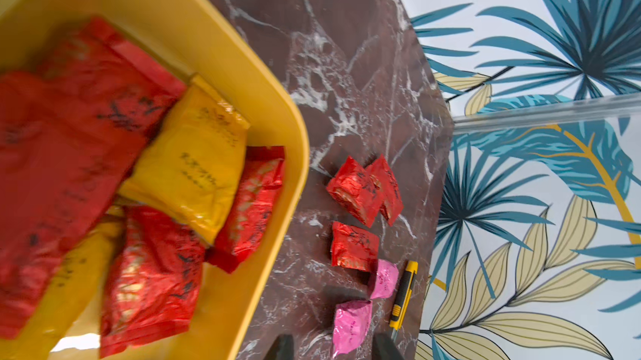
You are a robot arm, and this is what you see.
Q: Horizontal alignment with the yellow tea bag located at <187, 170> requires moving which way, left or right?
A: Left.
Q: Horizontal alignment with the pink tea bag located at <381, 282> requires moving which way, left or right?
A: Right.
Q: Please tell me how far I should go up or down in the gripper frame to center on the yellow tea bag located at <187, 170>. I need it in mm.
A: 37 millimeters up.
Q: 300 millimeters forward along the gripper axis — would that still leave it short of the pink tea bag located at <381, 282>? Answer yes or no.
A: No.
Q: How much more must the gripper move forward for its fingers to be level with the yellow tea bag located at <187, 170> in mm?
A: 76 millimeters.
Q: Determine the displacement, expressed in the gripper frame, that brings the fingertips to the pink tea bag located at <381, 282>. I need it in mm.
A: 76 millimeters right, 187 millimeters down, 227 millimeters forward.
